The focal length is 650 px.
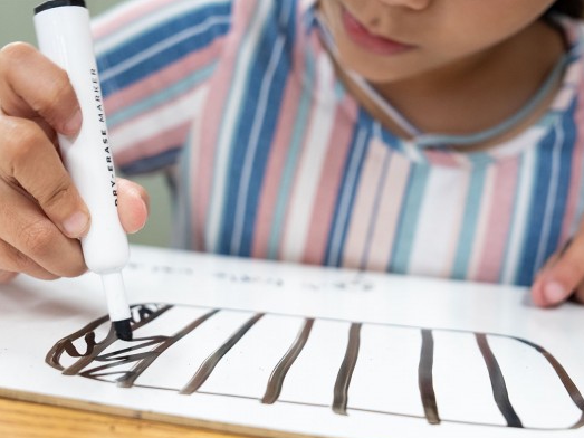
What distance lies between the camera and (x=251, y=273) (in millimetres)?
405

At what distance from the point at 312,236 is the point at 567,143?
21 cm

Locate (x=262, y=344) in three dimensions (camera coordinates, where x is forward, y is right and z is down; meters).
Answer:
(0.27, -0.01, 0.05)

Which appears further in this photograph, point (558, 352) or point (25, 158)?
point (558, 352)

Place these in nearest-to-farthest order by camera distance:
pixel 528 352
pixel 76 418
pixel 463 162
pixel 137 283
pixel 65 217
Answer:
pixel 76 418
pixel 65 217
pixel 528 352
pixel 137 283
pixel 463 162

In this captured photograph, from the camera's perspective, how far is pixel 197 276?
1.25 feet

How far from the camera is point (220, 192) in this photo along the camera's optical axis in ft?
1.66

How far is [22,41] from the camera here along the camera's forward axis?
9.8 inches

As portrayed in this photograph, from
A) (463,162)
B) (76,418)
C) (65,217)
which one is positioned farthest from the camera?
(463,162)

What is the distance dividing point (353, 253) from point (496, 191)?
4.6 inches

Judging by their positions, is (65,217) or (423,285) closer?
(65,217)

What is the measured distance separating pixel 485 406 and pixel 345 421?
6 cm

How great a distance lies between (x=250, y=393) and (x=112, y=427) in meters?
0.05

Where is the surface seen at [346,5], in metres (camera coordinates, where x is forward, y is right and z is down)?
(0.40, 0.03, -0.13)

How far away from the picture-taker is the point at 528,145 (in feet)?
1.64

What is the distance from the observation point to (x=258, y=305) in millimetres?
329

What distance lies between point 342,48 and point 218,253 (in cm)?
19

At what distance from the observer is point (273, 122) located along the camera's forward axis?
0.51m

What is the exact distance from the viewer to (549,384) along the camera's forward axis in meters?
0.26

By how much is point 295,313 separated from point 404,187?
0.20 metres

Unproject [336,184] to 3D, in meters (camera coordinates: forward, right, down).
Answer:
(0.49, 0.03, -0.03)

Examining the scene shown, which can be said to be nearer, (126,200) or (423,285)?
(126,200)

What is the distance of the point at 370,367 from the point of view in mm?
257
